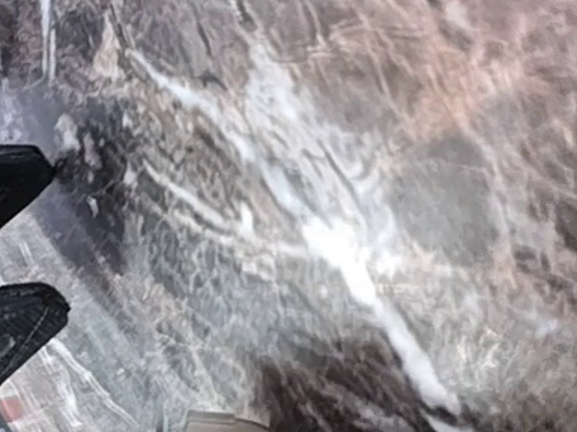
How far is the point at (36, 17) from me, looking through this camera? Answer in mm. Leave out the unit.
133
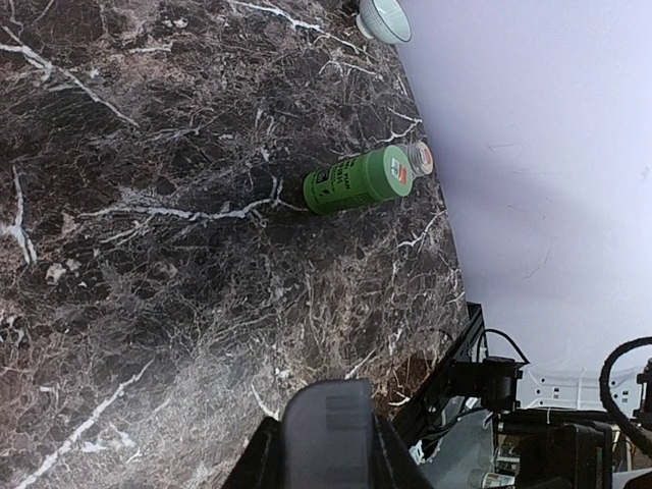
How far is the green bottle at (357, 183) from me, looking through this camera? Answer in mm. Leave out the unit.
319
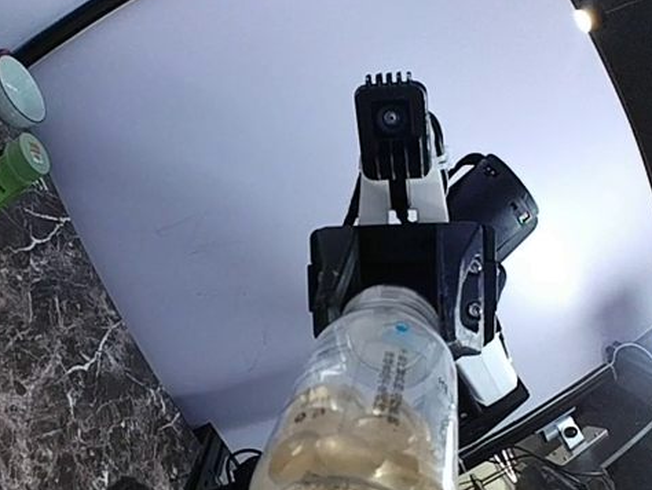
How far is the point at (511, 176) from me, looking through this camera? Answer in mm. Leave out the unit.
296
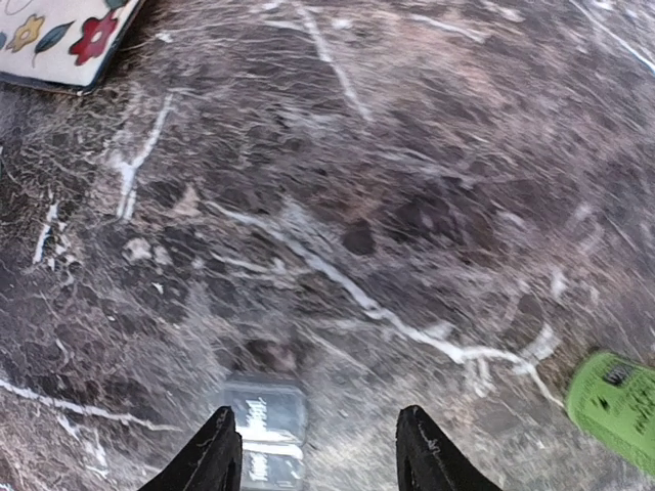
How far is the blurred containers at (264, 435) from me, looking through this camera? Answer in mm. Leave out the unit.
138
